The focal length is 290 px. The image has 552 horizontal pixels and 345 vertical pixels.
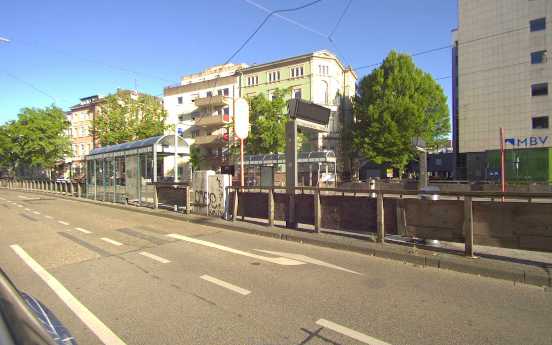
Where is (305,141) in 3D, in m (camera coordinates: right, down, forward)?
(4.19, -3.61, 35.99)

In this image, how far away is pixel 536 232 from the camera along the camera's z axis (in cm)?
409

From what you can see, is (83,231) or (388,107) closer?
(83,231)

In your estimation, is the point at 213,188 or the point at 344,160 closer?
the point at 213,188

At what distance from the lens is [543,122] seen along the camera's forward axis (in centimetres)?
3422

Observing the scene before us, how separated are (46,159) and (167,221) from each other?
2420 inches

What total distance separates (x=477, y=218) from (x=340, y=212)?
241 cm

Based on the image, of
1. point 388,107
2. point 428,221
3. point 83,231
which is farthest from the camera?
point 388,107

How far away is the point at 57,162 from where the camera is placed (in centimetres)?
5472

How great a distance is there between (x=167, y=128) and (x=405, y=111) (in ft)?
110

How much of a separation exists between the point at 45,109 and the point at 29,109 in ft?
8.56

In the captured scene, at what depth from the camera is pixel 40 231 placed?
25.8 feet

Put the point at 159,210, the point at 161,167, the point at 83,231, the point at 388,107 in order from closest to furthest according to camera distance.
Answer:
the point at 83,231
the point at 159,210
the point at 388,107
the point at 161,167

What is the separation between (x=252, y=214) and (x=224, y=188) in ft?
4.64

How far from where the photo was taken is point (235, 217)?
8.22 metres

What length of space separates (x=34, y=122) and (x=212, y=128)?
3671 cm

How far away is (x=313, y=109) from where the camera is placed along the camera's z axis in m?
7.70

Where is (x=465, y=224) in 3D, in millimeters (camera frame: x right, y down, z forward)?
(3148, 844, 4669)

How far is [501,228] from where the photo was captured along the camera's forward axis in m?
4.35

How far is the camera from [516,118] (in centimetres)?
3041

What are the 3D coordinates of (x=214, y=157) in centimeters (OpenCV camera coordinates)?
(-816, -193, 4083)

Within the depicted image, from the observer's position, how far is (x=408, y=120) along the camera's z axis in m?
28.0

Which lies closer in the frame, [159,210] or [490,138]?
[159,210]
